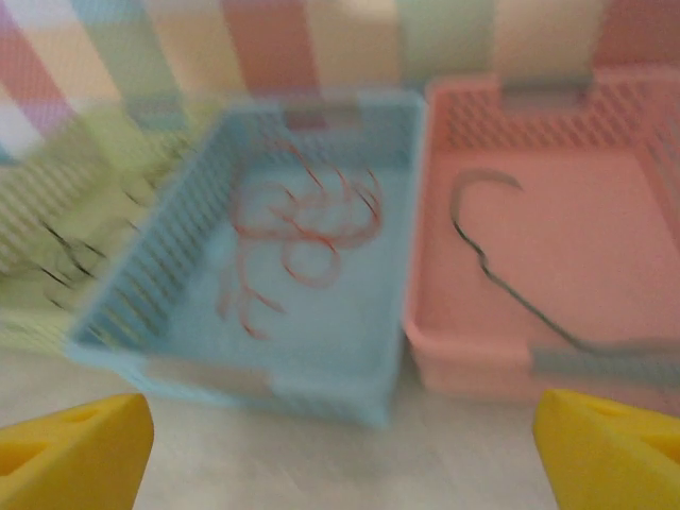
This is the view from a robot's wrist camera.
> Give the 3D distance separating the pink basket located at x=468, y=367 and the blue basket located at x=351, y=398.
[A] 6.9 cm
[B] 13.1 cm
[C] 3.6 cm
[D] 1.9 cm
A
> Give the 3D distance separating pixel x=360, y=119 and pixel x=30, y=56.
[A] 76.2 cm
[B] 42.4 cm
B
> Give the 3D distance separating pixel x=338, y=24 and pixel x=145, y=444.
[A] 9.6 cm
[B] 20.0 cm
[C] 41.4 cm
C
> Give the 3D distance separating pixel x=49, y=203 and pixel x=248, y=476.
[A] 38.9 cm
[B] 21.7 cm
A
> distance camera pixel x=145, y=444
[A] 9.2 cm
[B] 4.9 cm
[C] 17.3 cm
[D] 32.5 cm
A
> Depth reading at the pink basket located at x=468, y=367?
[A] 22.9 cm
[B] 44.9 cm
A
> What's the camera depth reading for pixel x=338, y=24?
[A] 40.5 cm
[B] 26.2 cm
A
